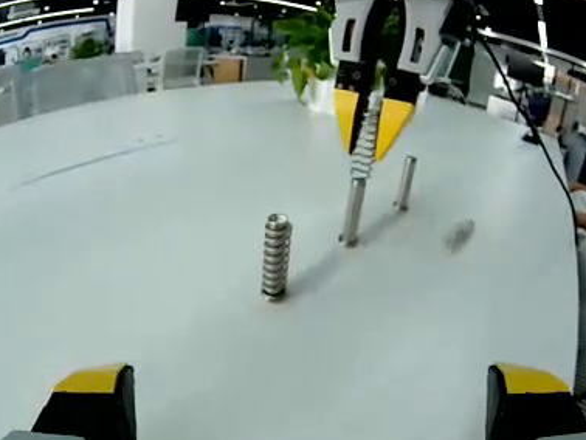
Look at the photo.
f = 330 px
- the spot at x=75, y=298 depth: 186 mm
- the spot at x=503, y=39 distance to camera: 4373 mm
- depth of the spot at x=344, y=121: 228 mm
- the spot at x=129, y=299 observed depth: 194 mm
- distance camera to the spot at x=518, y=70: 3820 mm
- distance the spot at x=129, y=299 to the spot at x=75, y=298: 43 mm
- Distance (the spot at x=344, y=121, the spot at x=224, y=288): 145 mm
